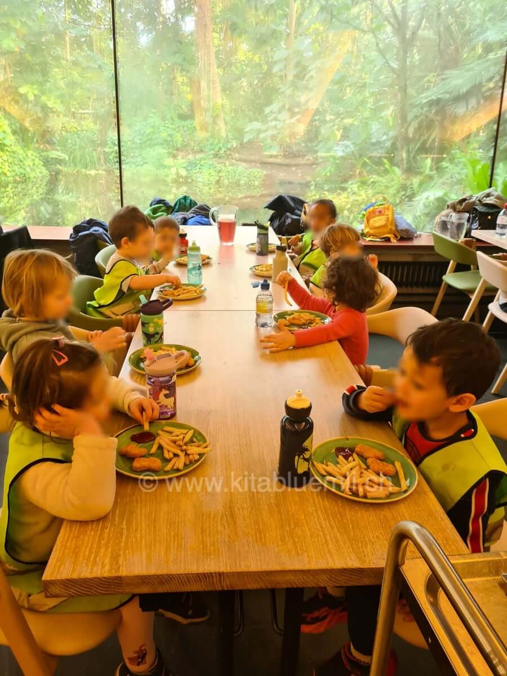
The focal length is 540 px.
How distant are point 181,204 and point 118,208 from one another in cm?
53

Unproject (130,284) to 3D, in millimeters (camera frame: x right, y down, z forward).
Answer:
(-531, -233, 2354)

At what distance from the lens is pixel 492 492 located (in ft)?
3.63

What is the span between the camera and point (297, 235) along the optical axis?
3740 mm

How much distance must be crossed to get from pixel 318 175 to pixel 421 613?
4263 mm

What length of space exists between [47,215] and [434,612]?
4.45m

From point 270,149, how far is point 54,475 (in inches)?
157

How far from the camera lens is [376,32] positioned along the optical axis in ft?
13.9

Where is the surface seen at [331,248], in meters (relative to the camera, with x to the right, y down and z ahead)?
(0.37, -0.42, 2.55)

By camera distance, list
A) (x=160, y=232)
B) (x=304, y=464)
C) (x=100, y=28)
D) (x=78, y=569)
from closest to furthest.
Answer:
(x=78, y=569)
(x=304, y=464)
(x=160, y=232)
(x=100, y=28)

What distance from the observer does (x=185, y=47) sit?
4.18 meters

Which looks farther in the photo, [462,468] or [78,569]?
[462,468]

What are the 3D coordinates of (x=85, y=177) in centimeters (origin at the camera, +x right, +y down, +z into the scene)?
(-135, -129, 437)

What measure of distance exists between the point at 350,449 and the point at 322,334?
0.66 metres

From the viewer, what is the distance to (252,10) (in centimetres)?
411

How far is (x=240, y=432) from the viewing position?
4.09 feet

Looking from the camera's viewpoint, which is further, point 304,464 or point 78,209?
point 78,209

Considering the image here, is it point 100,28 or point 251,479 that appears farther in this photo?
point 100,28

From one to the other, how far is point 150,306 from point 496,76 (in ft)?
13.4

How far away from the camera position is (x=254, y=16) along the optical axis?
4.13 meters

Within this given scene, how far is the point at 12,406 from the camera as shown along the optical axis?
107 centimetres

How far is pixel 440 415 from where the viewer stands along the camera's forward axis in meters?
1.18

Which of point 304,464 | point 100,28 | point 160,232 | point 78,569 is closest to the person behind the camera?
point 78,569
